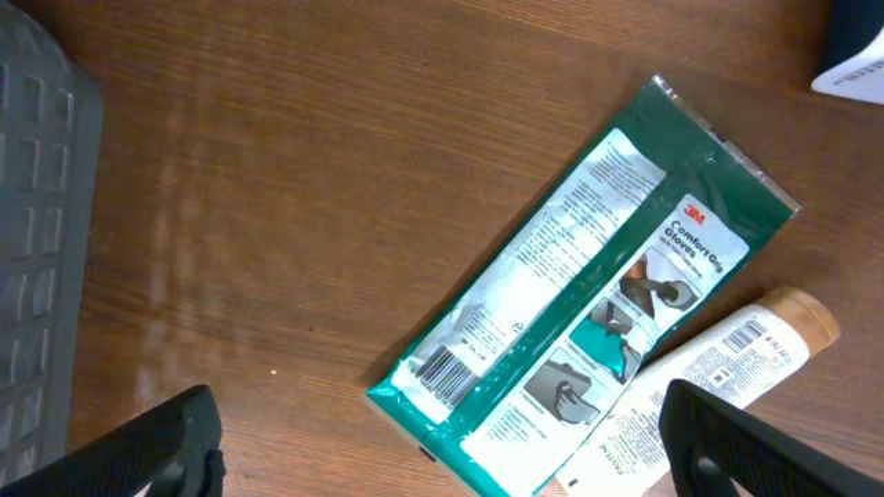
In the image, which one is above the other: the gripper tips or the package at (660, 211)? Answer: The package at (660, 211)
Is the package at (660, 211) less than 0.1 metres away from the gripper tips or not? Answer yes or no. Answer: No
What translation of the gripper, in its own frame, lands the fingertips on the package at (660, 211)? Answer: Right 0.155 metres, down 0.044 metres, forward 0.228 metres
